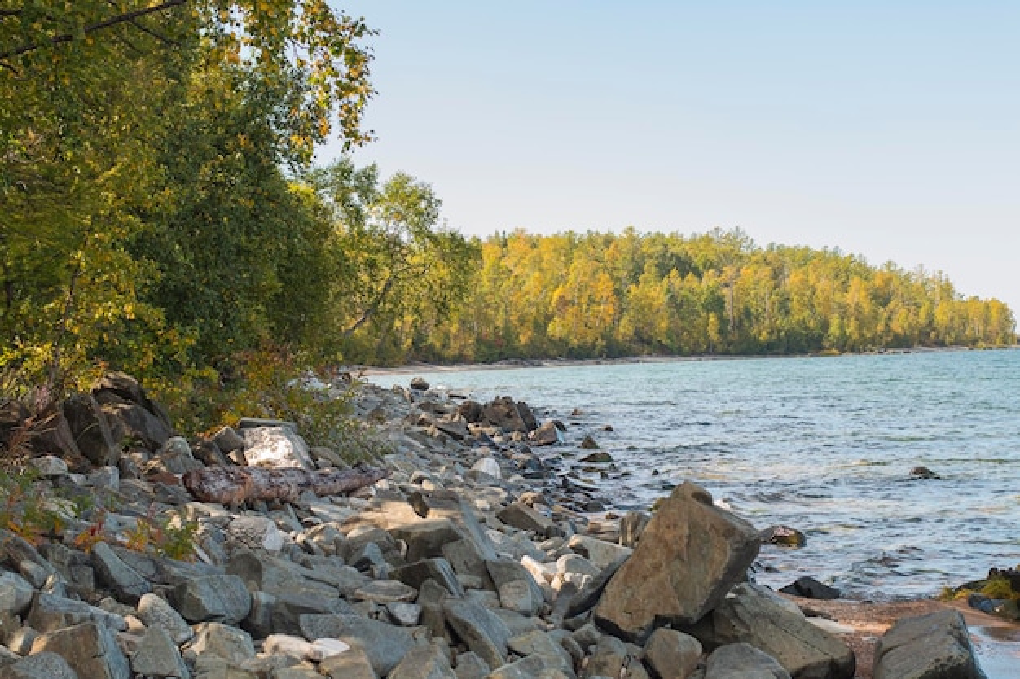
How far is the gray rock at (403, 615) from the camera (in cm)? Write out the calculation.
Opposite edges: (386, 608), (421, 611)
Real span ≈ 27.8 cm
Span in the image = sqrt((421 - 386)^2 + (611 - 608)^2) = 35 px
Focal length ≈ 1010 px
Depth = focal length * real span / span in the image = 1010 * 27.8 / 35 = 802.2 cm
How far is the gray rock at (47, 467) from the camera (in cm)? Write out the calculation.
Opposite edges: (32, 467), (68, 467)
Real span ≈ 35.2 cm
Span in the image = 68 - 32 = 36 px
Depth = focal length * real span / span in the image = 1010 * 35.2 / 36 = 987.6 cm
